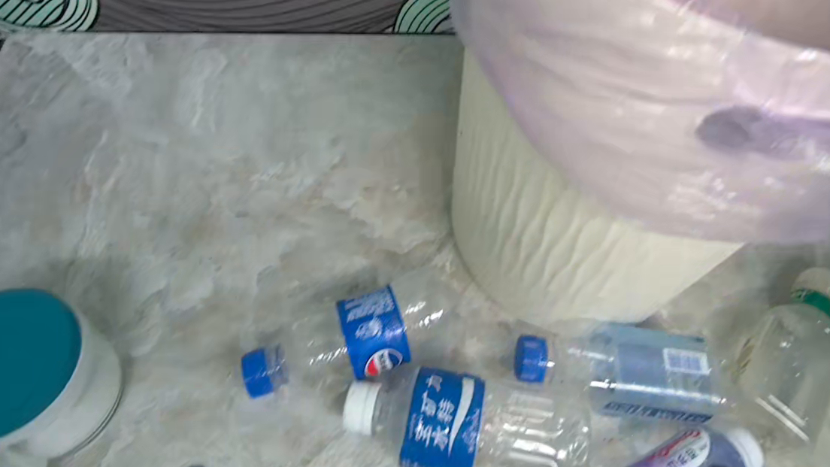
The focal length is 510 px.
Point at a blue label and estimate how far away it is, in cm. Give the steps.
Position in the image: (444, 421)
Edge pixels: (408, 417), (479, 431)
Span in the image = √((479 - 408)² + (431 - 417)²) = 72 px
Real span ≈ 4.5 cm
Distance = focal length · real span / span in the image = 510 · 4.5 / 72 = 31.9 cm
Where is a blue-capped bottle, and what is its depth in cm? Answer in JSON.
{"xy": [349, 343], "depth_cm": 34.6}
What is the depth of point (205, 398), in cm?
36.7
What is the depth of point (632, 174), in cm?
22.7
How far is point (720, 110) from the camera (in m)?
0.194
